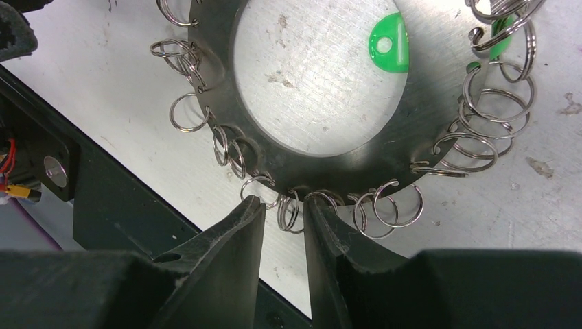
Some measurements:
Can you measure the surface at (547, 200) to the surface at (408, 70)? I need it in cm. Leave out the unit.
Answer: 7.5
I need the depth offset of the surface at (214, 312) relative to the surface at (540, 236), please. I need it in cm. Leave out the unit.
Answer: -6.1
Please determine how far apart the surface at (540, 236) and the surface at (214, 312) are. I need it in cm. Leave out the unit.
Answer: 13.4
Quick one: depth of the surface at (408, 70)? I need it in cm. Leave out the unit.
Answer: 12.0
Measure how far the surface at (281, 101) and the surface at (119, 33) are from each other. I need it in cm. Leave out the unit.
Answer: 11.7
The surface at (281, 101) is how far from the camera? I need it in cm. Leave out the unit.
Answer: 15.1
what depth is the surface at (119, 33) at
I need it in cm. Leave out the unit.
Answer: 18.3
